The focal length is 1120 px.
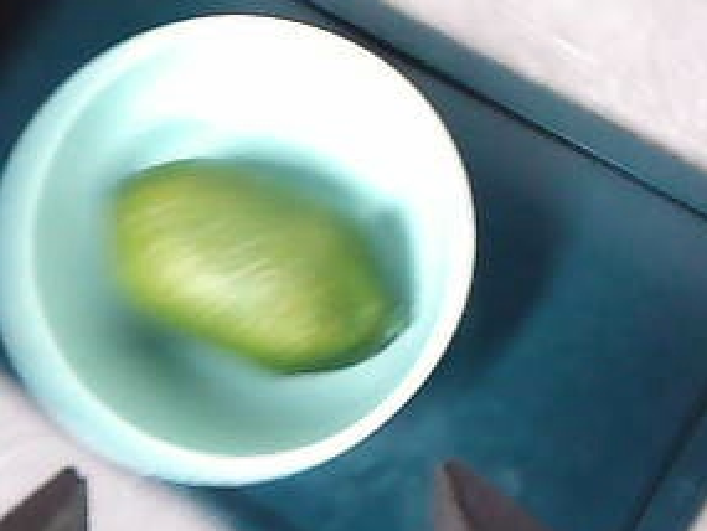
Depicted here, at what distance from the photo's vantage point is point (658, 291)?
32.4 centimetres

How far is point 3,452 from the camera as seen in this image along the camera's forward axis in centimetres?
33.7

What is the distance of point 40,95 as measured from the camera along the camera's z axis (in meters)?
0.352

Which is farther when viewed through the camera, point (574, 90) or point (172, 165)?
point (574, 90)

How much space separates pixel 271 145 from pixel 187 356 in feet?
0.216

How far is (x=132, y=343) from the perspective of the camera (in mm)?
315

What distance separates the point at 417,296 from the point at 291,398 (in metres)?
0.045

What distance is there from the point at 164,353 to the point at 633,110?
0.507 ft

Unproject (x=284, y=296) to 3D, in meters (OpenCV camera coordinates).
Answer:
(-0.018, 0.008, 0.285)

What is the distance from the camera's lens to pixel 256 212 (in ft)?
0.943

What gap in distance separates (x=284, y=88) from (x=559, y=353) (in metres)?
0.108

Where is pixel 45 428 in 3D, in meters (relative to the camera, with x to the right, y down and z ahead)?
(-0.094, 0.050, 0.337)

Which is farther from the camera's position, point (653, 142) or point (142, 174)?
point (653, 142)

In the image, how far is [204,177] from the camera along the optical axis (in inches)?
11.47

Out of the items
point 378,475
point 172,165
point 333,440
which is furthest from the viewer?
point 378,475

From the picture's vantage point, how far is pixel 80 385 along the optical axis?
28.5 cm

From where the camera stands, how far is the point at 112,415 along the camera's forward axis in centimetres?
28.2

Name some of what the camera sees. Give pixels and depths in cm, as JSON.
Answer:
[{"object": "dark tray", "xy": [631, 363], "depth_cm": 32.2}, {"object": "teal bowl", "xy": [187, 415], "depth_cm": 29.8}]
